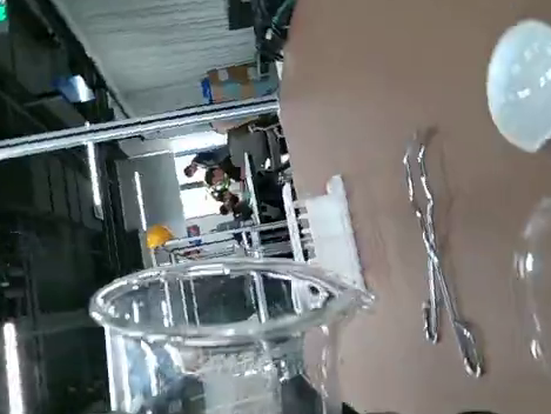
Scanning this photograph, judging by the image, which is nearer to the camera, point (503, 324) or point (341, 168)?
point (503, 324)

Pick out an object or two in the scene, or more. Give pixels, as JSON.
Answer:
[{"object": "clear beaker", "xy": [220, 379]}]

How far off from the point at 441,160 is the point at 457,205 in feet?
0.147

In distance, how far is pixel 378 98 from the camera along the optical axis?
54.5cm

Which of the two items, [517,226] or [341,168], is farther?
[341,168]

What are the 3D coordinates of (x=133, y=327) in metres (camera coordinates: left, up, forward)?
(0.031, -0.027, 0.099)

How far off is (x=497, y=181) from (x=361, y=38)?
0.307 m

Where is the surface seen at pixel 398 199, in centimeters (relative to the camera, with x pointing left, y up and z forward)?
(-14.5, 0.9, 53.7)

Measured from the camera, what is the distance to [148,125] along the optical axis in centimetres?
130.7

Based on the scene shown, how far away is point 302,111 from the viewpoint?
1.015m

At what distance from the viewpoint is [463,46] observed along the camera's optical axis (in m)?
0.350

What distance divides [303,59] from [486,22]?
2.048ft

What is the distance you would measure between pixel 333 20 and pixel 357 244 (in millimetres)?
347

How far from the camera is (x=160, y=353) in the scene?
0.317ft

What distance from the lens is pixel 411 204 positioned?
1.636 feet

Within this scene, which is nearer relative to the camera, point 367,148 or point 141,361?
point 141,361

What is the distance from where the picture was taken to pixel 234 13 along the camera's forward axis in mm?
1229

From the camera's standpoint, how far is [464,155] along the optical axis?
1.231 ft
